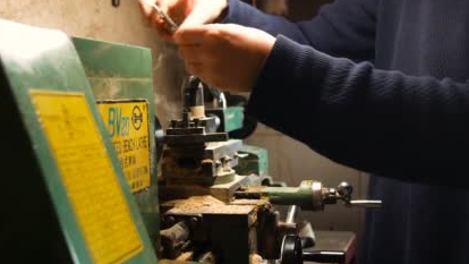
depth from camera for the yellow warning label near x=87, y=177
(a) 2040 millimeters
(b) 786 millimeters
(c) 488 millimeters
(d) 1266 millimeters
b
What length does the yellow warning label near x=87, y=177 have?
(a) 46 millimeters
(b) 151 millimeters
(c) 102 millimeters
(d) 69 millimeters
b
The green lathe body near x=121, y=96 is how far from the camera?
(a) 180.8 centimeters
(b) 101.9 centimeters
b
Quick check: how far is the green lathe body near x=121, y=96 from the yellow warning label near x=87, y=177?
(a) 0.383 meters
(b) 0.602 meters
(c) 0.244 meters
c
